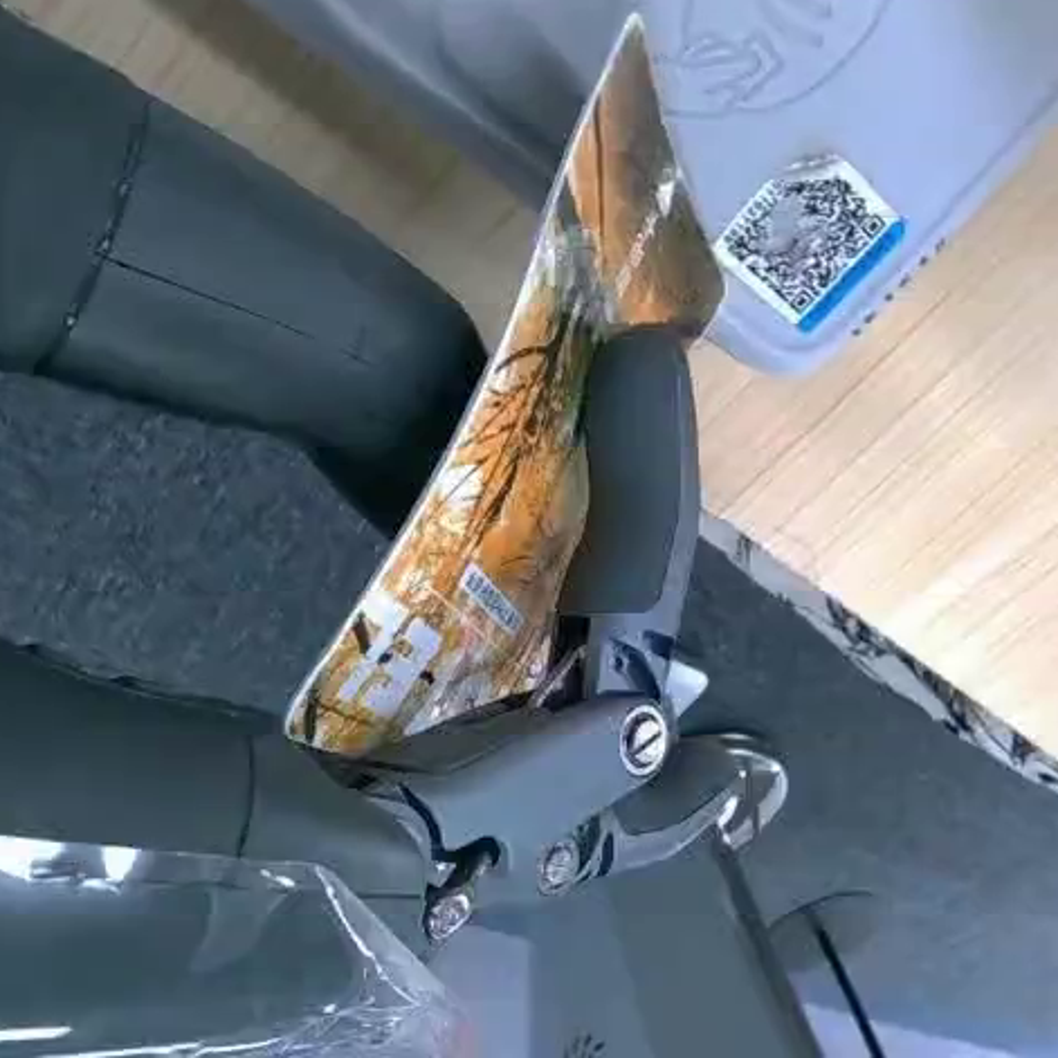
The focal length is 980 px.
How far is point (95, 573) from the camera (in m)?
1.102
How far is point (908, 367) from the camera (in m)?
0.206
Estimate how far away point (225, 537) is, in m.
1.112
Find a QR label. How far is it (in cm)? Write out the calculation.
Pixel: (818, 227)
Opposite edges: (756, 289), (865, 179)
Size in the image = sqrt((865 - 756)**2 + (289 - 179)**2) = 155 px
True size ~ 2.2 cm
Distance = focal length * true size / size in the image = 980 * 2.2 / 155 = 13.9 cm
